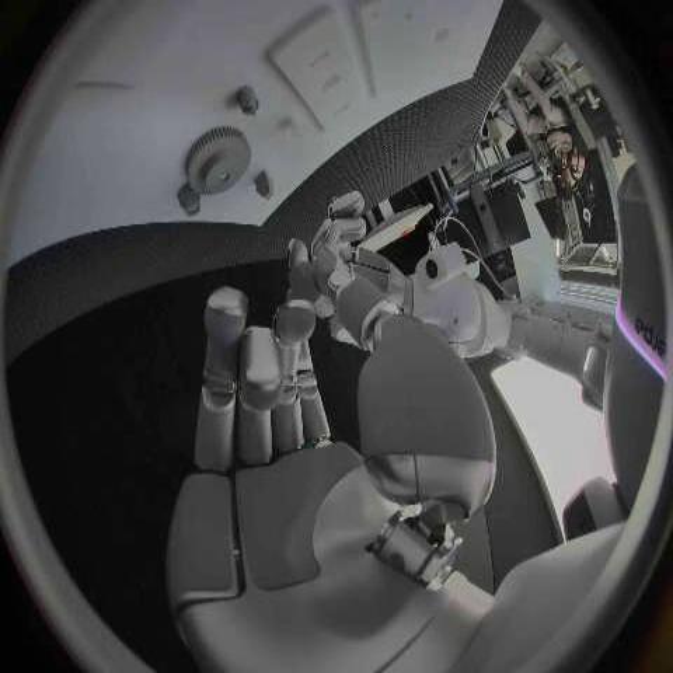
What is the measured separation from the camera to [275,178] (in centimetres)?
20.5

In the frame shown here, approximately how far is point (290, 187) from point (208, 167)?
0.155 metres

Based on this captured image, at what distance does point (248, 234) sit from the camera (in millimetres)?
303

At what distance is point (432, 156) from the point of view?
0.356 meters

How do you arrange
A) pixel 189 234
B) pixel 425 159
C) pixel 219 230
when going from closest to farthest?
pixel 189 234 → pixel 219 230 → pixel 425 159

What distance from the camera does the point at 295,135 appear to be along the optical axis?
15.2 cm

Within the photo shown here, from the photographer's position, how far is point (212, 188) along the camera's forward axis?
0.128 meters

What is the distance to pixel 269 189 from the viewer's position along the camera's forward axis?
0.183 metres

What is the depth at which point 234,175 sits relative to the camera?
0.135m

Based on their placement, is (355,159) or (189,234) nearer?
(189,234)

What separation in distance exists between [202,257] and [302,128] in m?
0.223

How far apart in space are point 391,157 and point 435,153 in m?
0.162

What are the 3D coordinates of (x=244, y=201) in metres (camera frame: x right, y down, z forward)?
(-0.113, -0.141, 0.208)

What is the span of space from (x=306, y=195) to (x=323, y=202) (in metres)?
0.078

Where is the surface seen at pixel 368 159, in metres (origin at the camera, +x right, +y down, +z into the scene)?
(0.066, -0.252, 0.277)

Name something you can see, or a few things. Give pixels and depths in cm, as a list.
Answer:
- grey toothed gear (215, 159): 11.0 cm

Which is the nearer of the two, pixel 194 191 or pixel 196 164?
pixel 196 164

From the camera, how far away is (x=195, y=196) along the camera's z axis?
0.129 m
